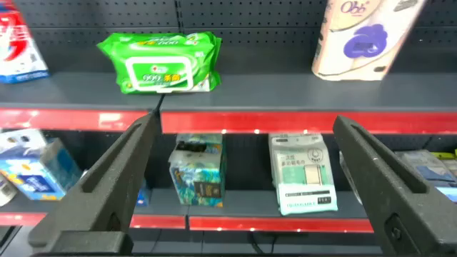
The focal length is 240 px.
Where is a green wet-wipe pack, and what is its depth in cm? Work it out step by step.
Location: (160, 63)
Edge pixels: (113, 63), (216, 62)
Span in pixels = sqrt((216 - 113)^2 + (63 - 62)^2) = 103 px
Real span: about 19.3 cm
Distance from the camera = focal length * real span / span in pixels = 240 * 19.3 / 103 = 45.0 cm
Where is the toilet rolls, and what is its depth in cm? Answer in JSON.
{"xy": [363, 39], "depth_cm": 44.4}
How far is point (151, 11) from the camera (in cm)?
62.9
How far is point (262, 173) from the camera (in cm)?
83.7
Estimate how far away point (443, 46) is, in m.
0.66
